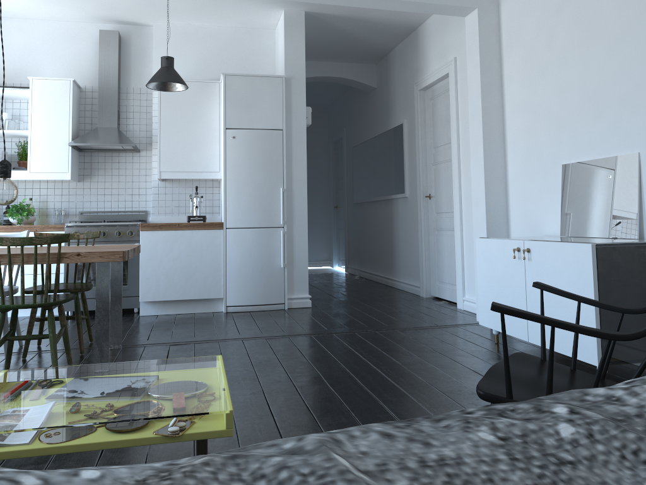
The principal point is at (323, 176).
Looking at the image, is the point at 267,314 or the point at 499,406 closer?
the point at 499,406

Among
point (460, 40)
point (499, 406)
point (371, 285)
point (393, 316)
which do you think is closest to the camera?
point (499, 406)

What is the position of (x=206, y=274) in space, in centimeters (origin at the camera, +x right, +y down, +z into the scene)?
(-113, 95, 540)

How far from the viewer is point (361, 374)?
10.3ft

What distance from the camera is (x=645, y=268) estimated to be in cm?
819

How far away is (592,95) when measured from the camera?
363 cm

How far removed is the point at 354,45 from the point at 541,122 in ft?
11.2

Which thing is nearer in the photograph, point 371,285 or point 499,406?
point 499,406

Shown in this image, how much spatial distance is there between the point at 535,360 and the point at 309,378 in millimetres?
1519

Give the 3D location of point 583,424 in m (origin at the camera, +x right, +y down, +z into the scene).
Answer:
(0.09, 0.09, 0.20)

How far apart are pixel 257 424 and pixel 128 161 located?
4.34 m

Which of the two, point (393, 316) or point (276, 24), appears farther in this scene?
point (276, 24)

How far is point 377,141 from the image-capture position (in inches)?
309

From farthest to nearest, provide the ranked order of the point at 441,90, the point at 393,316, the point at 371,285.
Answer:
the point at 371,285, the point at 441,90, the point at 393,316

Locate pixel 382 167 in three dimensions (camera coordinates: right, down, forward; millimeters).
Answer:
(819, -117, 7631)

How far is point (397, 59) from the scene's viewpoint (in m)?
7.15

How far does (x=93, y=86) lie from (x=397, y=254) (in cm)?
413

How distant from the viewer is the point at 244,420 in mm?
2443

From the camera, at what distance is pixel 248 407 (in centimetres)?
262

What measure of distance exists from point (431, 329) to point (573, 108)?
1.97 m

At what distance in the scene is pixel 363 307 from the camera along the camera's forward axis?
5.55 meters

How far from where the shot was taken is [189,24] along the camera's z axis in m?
6.25

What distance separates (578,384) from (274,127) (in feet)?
14.1
